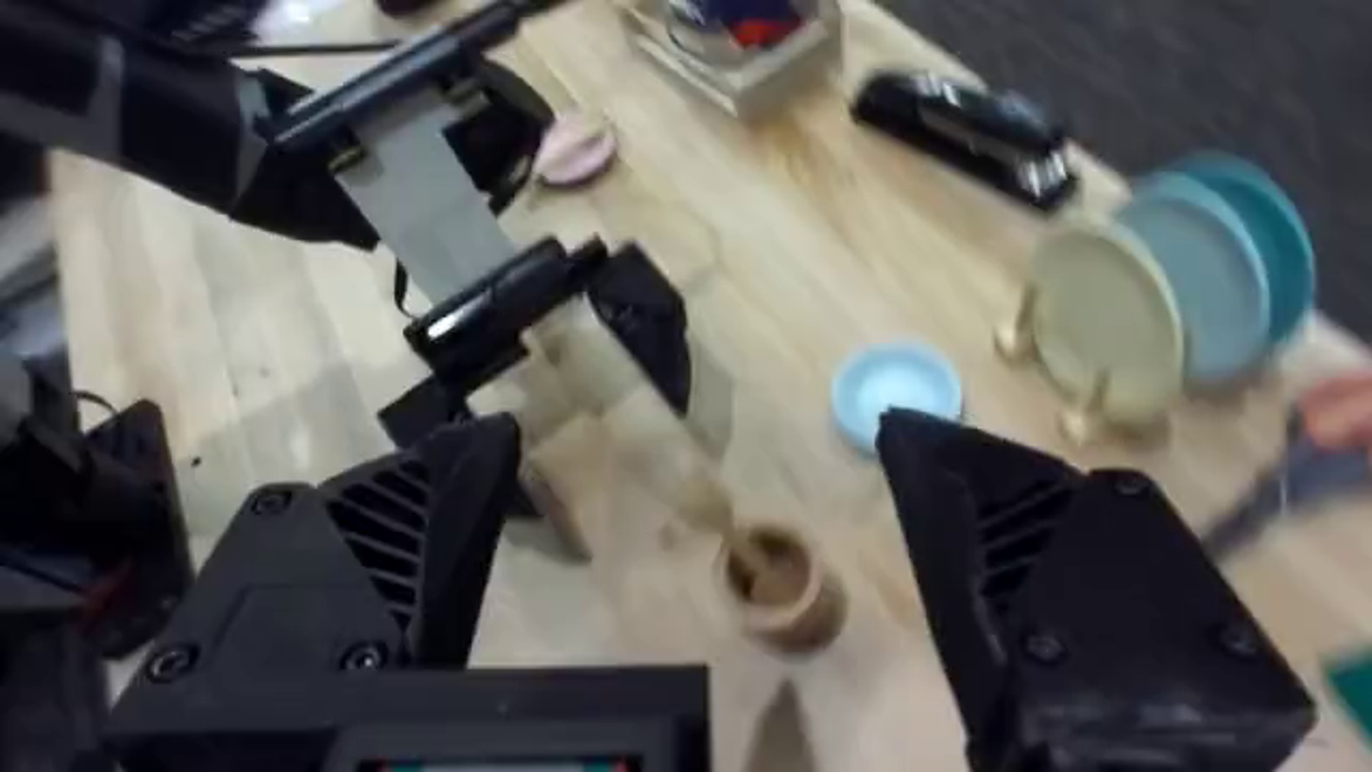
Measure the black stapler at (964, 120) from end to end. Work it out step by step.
Physical span ≈ 16.0 cm
Endpoints: (874, 75), (1075, 176)
Span in pixels = sqrt((1075 - 874)^2 + (176 - 75)^2) = 225 px
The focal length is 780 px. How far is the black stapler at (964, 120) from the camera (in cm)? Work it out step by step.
Depth = focal length * physical span / span in pixels = 780 * 16.0 / 225 = 55.5 cm
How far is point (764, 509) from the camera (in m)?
0.482
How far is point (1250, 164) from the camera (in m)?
1.374
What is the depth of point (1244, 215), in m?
0.379
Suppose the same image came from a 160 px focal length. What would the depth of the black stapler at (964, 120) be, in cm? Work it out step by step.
Depth = focal length * physical span / span in pixels = 160 * 16.0 / 225 = 11.4 cm
